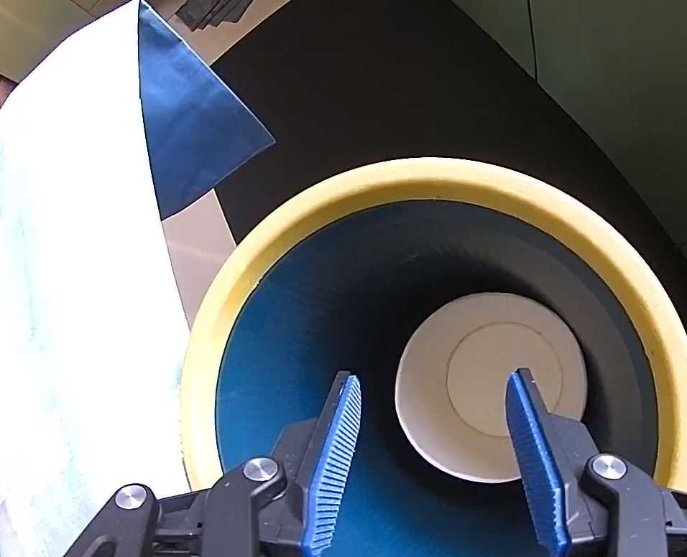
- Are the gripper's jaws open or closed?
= The gripper's jaws are open, with a clear gap between them.
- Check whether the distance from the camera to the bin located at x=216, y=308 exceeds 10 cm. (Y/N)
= Y
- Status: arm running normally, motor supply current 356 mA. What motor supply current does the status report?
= 356 mA
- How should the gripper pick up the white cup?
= Lower the open jaws around the cup's rim or wall and squeeze gently so it isn't crushed.
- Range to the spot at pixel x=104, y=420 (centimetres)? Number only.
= 19.0
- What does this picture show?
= A gripper with blue ridged pads reaches over a round, yellow-rimmed container with a white cup inside it, next to a white and blue cloth or sheet.
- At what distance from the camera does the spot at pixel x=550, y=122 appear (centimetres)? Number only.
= 73.6
